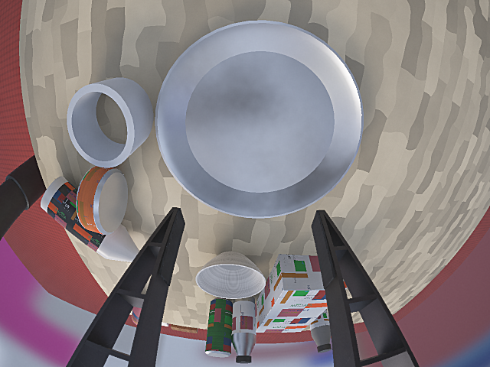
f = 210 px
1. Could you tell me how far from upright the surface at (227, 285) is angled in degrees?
32
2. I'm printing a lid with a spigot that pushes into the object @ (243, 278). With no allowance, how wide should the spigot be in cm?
10.7
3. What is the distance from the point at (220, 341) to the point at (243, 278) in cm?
15.2
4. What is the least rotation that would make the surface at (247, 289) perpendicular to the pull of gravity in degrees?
63
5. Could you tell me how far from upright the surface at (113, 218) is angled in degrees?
0
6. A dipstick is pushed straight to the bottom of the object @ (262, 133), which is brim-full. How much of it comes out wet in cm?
1.6
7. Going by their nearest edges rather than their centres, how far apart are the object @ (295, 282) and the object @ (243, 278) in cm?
1.9
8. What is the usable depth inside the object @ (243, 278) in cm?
4.5
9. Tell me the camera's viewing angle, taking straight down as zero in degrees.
32
